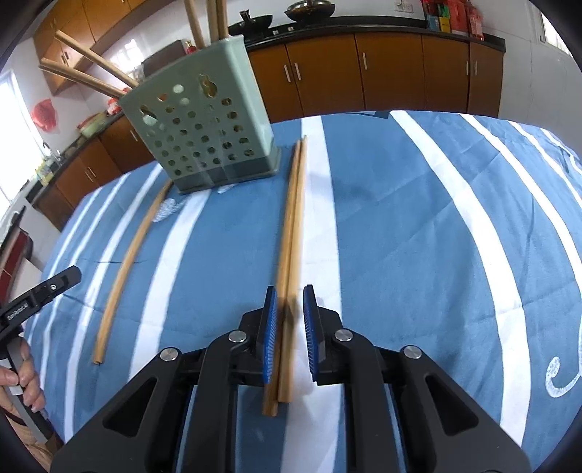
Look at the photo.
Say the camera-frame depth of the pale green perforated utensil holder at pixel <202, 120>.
6.9 inches.
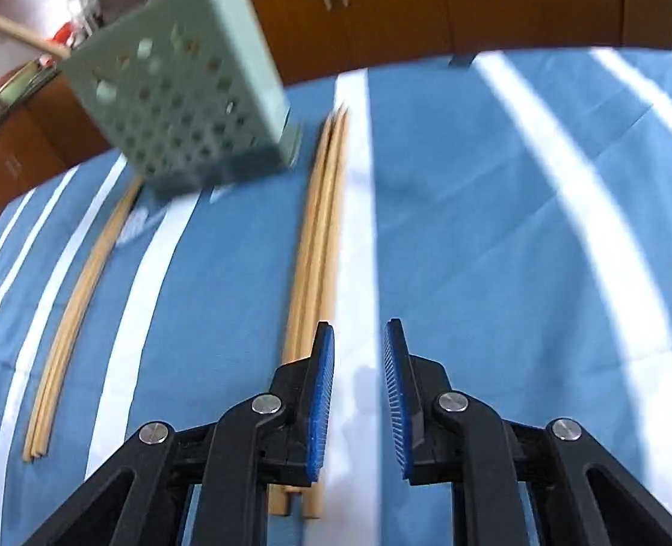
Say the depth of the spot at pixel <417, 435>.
2.9 inches.
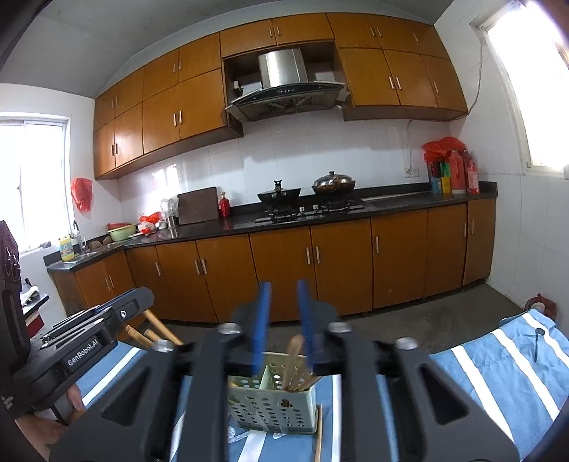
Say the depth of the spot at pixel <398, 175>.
67.6 inches.
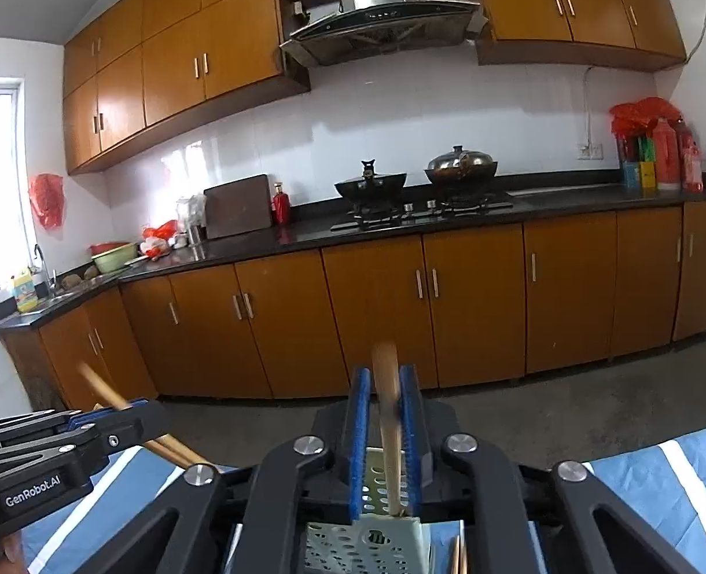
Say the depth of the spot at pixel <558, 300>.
49.1 inches.
